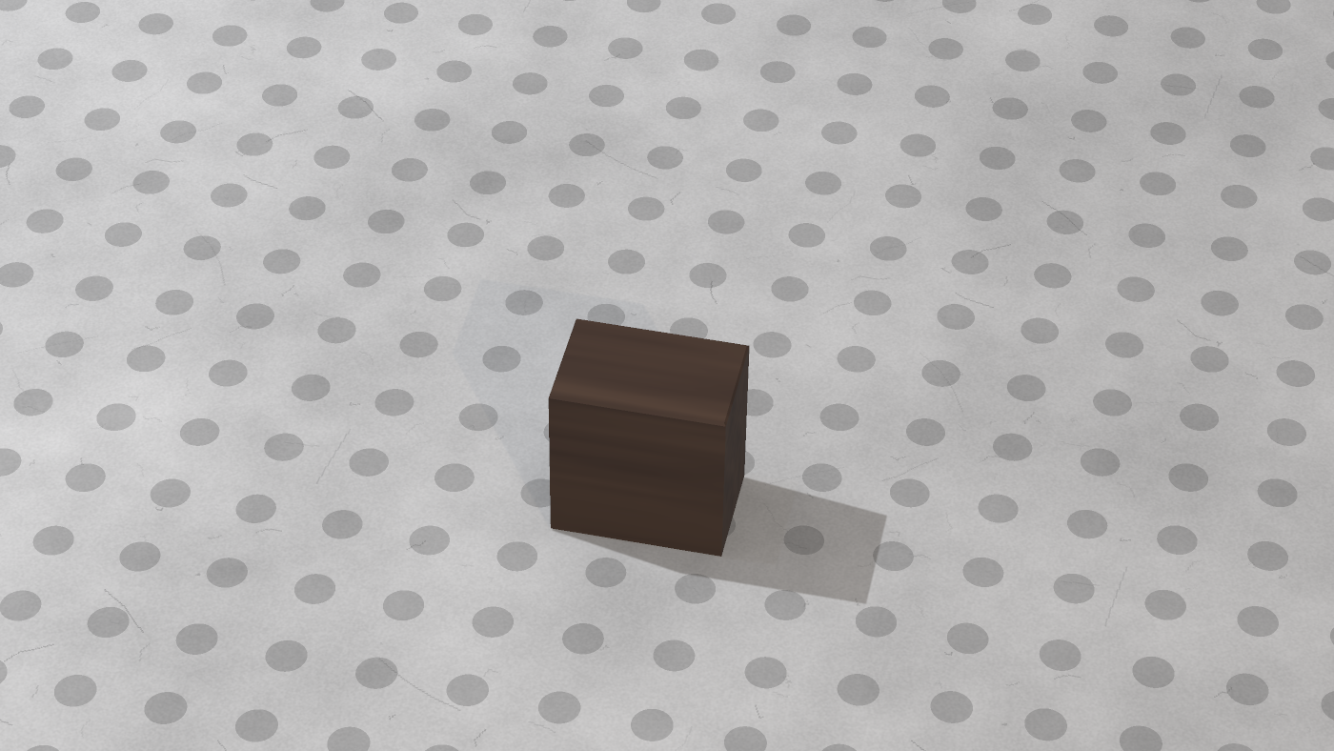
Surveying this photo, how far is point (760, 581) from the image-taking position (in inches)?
32.10

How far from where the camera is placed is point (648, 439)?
799 mm

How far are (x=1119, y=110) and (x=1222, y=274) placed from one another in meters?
0.070

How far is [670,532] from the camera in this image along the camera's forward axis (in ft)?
2.685

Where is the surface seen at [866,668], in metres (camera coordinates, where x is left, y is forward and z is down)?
(-0.046, 0.796, 0.068)

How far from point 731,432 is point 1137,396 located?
0.120 meters

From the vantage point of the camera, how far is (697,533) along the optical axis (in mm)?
817

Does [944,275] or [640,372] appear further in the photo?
[944,275]

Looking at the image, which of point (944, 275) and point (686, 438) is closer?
point (686, 438)

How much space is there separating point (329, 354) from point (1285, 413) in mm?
241

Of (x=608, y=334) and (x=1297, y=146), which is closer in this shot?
(x=608, y=334)

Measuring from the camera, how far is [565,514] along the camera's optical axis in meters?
0.822

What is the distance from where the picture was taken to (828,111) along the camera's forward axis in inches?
37.13

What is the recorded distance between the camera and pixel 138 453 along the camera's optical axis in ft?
2.770

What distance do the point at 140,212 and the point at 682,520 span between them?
18.8cm

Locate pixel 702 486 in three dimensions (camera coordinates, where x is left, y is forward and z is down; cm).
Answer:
(-0.8, 80.6, 2.6)

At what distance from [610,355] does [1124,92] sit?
21.4 cm

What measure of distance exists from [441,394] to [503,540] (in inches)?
2.10

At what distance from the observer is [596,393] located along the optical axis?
0.797 m

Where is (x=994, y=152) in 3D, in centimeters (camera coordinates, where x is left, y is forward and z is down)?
(-8.9, 93.1, -6.0)

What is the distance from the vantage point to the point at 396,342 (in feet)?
2.868
